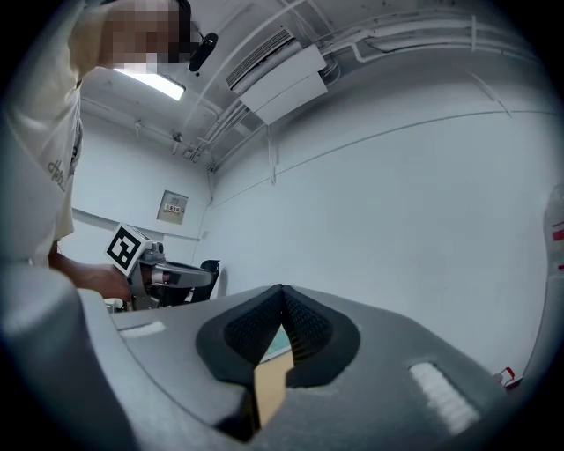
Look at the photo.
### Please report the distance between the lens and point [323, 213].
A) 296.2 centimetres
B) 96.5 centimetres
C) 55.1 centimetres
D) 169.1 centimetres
B)

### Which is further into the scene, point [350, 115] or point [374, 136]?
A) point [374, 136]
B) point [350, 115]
B)

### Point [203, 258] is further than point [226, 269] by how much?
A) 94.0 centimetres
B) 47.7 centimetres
B)

